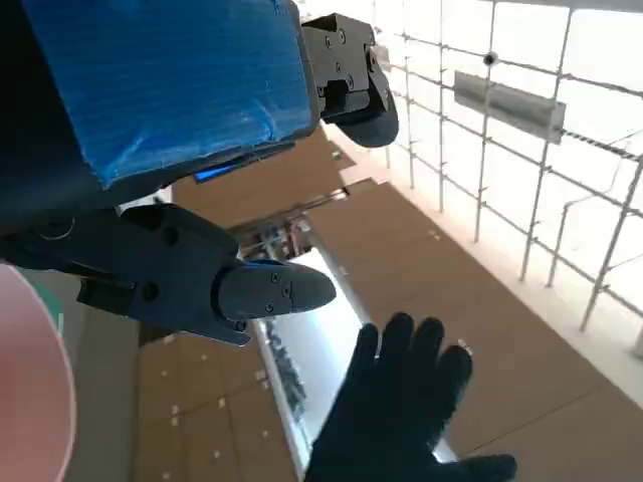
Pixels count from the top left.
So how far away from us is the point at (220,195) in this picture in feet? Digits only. 11.2
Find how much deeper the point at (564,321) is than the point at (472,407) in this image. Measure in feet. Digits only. 3.0
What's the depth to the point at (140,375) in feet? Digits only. 8.0
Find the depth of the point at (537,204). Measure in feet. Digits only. 10.6
